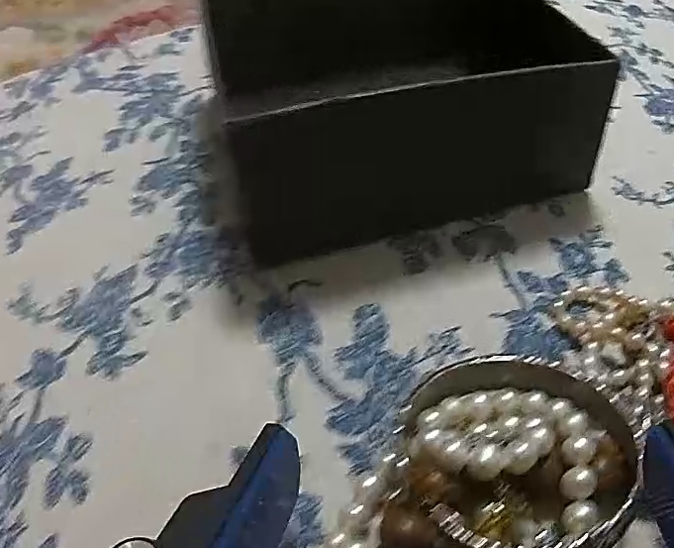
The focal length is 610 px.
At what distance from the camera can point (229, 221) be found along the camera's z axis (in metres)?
0.217

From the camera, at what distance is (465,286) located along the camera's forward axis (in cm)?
18.8

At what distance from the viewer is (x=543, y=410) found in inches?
5.53

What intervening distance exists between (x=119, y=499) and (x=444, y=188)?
0.446ft

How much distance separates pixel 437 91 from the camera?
0.165 metres

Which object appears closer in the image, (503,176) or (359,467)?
(359,467)

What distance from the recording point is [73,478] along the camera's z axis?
0.152m

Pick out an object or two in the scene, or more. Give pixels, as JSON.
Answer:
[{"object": "silver bangle", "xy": [521, 461]}]

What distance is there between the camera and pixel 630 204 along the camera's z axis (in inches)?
8.27

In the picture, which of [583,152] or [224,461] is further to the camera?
[583,152]

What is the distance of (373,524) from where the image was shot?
13.4 centimetres

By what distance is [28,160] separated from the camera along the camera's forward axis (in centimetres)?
26.0

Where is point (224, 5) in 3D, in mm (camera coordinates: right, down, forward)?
(-54, -116, 247)

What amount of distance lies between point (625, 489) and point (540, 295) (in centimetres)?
7.4

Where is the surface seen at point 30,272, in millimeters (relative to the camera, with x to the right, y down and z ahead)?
(-116, -1, 208)

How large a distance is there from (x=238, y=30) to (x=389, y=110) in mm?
126

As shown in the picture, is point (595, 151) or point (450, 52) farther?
point (450, 52)

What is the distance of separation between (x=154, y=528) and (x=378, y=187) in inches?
4.61
